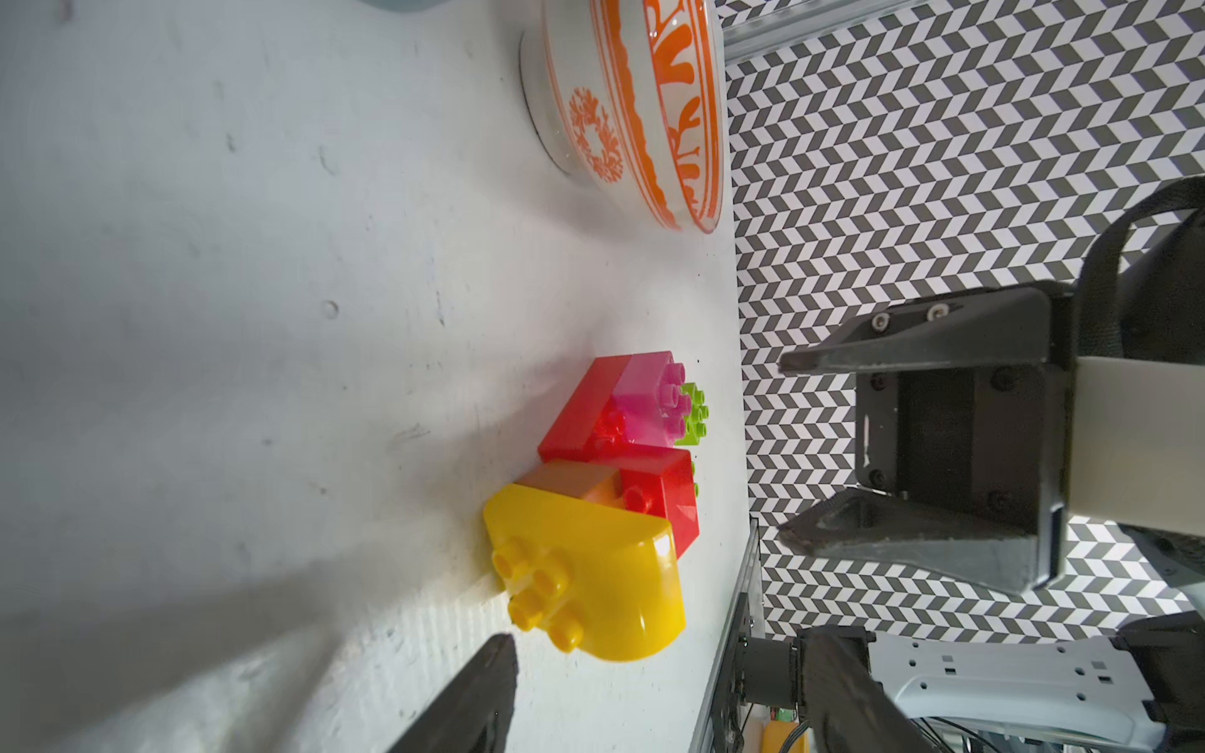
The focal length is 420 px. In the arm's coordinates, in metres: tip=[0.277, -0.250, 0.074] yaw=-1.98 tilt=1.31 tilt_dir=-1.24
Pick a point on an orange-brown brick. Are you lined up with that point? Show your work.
Orange-brown brick: at (573, 482)
Spot straight below the gripper: (439, 622)
Gap right in the picture ≈ 0.023 m
Gap up in the picture ≈ 0.036 m
Picture right, in the arm's axes = (cos(yaw), sin(yaw)) = (cos(-1.98), sin(-1.98)) = (-0.398, -0.917)
Picture up, in the arm's axes = (-sin(yaw), cos(yaw)) = (0.917, -0.398)
Move = gap right · picture right + gap up · picture up = 0.023 · (-0.398, -0.917) + 0.036 · (0.917, -0.398) = (0.024, -0.035) m
Target = tip + move = (0.277, -0.250) + (0.024, -0.035) = (0.301, -0.285) m
Distance to move = √(0.024² + (-0.035)²) = 0.042 m
Lined up (within 0.02 m)? 0.042 ≥ 0.02, so no
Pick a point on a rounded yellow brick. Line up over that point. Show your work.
Rounded yellow brick: at (587, 575)
Spot straight below the gripper: (439, 622)
Gap right in the picture ≈ 0.004 m
Gap up in the picture ≈ 0.013 m
Picture right, in the arm's axes = (cos(yaw), sin(yaw)) = (cos(-1.98), sin(-1.98)) = (-0.398, -0.917)
Picture up, in the arm's axes = (-sin(yaw), cos(yaw)) = (0.917, -0.398)
Move = gap right · picture right + gap up · picture up = 0.004 · (-0.398, -0.917) + 0.013 · (0.917, -0.398) = (0.010, -0.009) m
Target = tip + move = (0.277, -0.250) + (0.010, -0.009) = (0.287, -0.259) m
Distance to move = √(0.010² + (-0.009)²) = 0.013 m
Lined up already (within 0.02 m)? 0.013 < 0.02, so yes
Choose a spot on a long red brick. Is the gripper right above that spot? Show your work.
Long red brick: at (581, 410)
Spot straight below the gripper: (439, 622)
Gap right in the picture ≈ 0.052 m
Gap up in the picture ≈ 0.066 m
Picture right, in the arm's axes = (cos(yaw), sin(yaw)) = (cos(-1.98), sin(-1.98)) = (-0.398, -0.917)
Picture up, in the arm's axes = (-sin(yaw), cos(yaw)) = (0.917, -0.398)
Move = gap right · picture right + gap up · picture up = 0.052 · (-0.398, -0.917) + 0.066 · (0.917, -0.398) = (0.040, -0.074) m
Target = tip + move = (0.277, -0.250) + (0.040, -0.074) = (0.317, -0.324) m
Distance to move = √(0.040² + (-0.074)²) = 0.084 m
Lined up (within 0.02 m)? 0.084 ≥ 0.02, so no
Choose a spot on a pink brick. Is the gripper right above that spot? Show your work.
Pink brick: at (651, 398)
Spot straight below the gripper: (439, 622)
Gap right in the picture ≈ 0.060 m
Gap up in the picture ≈ 0.071 m
Picture right, in the arm's axes = (cos(yaw), sin(yaw)) = (cos(-1.98), sin(-1.98)) = (-0.398, -0.917)
Picture up, in the arm's axes = (-sin(yaw), cos(yaw)) = (0.917, -0.398)
Move = gap right · picture right + gap up · picture up = 0.060 · (-0.398, -0.917) + 0.071 · (0.917, -0.398) = (0.041, -0.083) m
Target = tip + move = (0.277, -0.250) + (0.041, -0.083) = (0.318, -0.333) m
Distance to move = √(0.041² + (-0.083)²) = 0.093 m
Lined up (within 0.02 m)? 0.093 ≥ 0.02, so no
